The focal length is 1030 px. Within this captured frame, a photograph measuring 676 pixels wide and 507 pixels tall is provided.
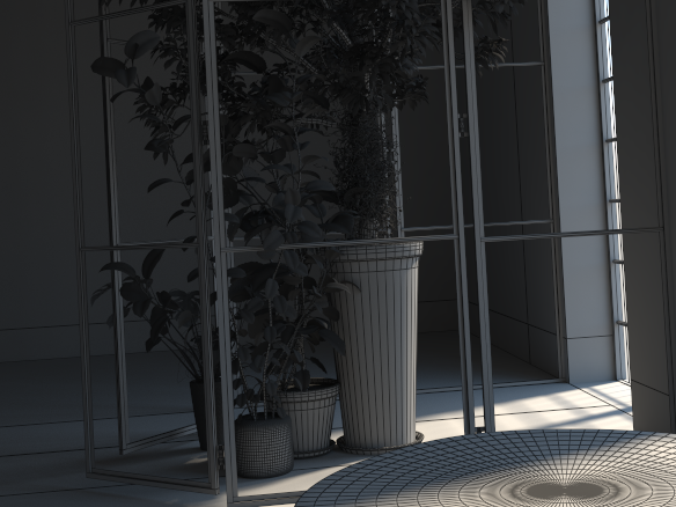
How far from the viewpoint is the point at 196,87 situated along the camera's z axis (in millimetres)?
4558

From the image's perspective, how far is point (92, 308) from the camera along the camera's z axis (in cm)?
1031

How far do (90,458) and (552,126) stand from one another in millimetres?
3857

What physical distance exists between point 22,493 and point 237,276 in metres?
1.48

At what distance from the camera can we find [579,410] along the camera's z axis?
623cm

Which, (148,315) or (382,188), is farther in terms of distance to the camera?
(148,315)

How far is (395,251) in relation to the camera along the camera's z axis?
5.35 metres

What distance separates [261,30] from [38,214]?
583 centimetres

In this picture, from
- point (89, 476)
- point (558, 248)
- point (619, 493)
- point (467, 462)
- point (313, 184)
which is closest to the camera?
point (619, 493)

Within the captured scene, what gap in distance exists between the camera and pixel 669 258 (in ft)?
15.6

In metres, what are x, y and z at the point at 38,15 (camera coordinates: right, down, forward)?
(-2.95, -2.35, 10.17)

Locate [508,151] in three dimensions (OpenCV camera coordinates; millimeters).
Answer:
(1407, -843, 8364)

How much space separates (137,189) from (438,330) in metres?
3.37

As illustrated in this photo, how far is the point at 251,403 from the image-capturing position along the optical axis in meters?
5.16

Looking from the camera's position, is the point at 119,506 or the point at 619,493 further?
the point at 119,506

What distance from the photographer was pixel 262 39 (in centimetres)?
576

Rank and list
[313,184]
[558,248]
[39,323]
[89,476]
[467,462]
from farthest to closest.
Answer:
[39,323], [558,248], [89,476], [313,184], [467,462]

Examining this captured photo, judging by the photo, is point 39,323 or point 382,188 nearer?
point 382,188

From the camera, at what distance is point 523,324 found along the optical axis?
8252mm

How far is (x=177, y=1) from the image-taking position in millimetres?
4597

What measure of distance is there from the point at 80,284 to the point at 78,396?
310 centimetres

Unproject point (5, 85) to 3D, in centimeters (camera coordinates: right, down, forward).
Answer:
(-326, -166, 1016)

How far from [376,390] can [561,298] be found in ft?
7.40
